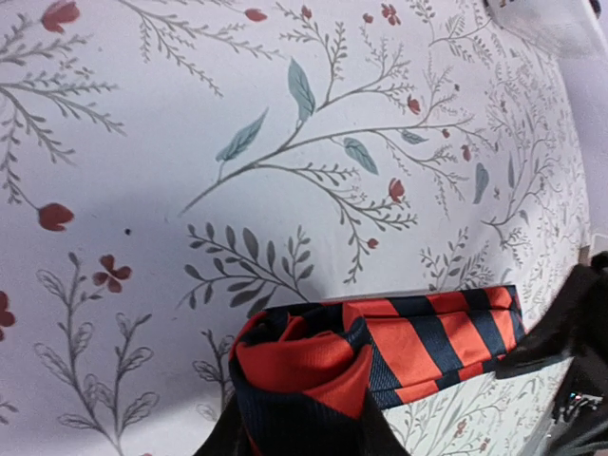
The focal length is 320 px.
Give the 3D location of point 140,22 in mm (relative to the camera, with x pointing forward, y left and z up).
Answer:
(94, 60, 75)

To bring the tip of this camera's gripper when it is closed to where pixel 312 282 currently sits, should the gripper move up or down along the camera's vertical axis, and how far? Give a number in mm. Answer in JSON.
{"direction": "up", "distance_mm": 28}

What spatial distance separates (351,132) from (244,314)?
0.090 m

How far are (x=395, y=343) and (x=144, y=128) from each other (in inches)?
5.48

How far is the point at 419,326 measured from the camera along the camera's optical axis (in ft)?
0.501

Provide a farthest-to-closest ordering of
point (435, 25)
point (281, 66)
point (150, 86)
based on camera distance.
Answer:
point (435, 25) → point (281, 66) → point (150, 86)

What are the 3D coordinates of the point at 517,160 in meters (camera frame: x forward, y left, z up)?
(0.238, -0.189, 0.056)

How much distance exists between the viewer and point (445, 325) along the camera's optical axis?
16.3 cm

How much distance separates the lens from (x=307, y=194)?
128 millimetres

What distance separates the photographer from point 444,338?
161mm

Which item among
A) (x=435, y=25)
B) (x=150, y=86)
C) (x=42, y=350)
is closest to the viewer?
(x=42, y=350)

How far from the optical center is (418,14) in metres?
0.177

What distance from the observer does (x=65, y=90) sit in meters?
0.082

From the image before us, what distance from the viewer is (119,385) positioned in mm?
88

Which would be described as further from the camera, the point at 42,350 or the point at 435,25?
the point at 435,25

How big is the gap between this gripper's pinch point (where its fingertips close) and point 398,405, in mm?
87

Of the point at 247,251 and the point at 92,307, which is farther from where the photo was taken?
the point at 247,251

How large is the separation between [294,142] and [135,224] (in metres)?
0.068

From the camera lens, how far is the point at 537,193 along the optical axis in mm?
263

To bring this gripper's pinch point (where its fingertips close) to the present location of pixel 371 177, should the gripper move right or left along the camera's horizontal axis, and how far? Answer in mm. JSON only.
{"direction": "right", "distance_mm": 32}

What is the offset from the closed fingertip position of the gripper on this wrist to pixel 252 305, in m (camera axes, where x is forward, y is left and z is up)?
(0.021, 0.018, 0.022)

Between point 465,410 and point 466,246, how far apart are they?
125 millimetres

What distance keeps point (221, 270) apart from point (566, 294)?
0.565ft

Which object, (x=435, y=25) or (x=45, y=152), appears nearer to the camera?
(x=45, y=152)

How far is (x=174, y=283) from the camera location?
0.101 metres

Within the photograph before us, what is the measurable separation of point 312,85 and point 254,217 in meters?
0.063

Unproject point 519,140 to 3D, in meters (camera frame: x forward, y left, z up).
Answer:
(0.246, -0.200, 0.077)
